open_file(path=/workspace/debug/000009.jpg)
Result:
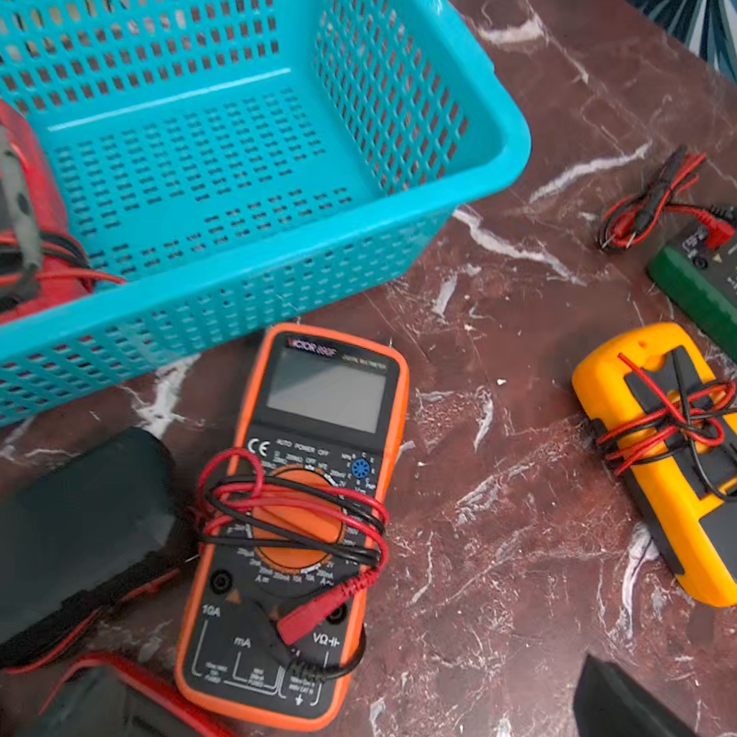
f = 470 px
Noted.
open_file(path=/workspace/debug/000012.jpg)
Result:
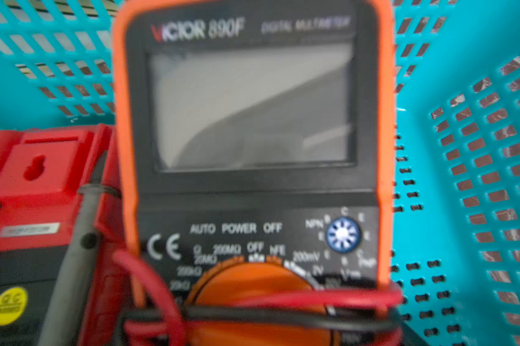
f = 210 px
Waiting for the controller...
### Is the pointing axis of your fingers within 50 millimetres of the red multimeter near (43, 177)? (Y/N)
N

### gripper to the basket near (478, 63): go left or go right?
right

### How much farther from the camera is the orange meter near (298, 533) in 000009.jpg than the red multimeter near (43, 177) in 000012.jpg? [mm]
116 millimetres

